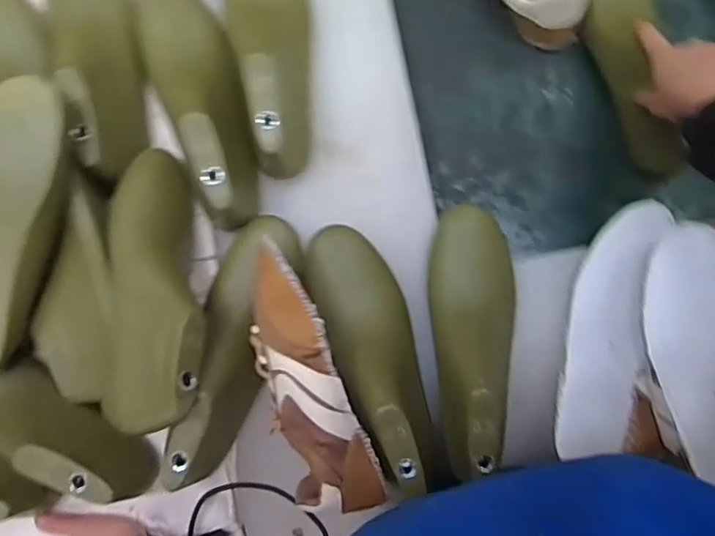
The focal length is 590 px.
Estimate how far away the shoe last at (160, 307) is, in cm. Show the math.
Edge pixels: (160, 148), (149, 432)
True size ≈ 25.0 cm
Apparent size = √((160 − 149)² + (432 − 148)²) = 284 px
Depth = focal length × true size ÷ apparent size = 590 × 25.0 ÷ 284 = 51.9 cm
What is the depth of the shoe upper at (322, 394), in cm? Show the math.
Edge pixels: (265, 239), (347, 512)
True size ≈ 23.7 cm
Apparent size = √((347 − 265)² + (512 − 239)²) = 285 px
Depth = focal length × true size ÷ apparent size = 590 × 23.7 ÷ 285 = 49.1 cm
